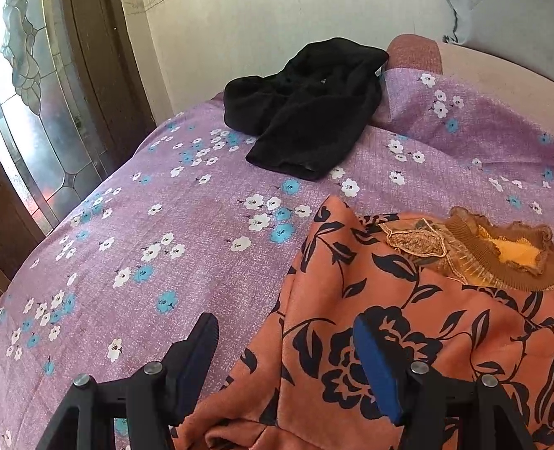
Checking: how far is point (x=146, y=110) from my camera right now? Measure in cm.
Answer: 84.3 centimeters
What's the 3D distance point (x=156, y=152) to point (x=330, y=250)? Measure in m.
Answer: 0.440 meters
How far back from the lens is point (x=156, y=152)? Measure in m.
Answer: 0.469 meters
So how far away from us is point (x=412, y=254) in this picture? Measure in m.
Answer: 0.186 meters
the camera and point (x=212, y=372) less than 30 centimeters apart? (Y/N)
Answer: Y
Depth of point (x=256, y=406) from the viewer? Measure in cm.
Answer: 11.2 centimeters
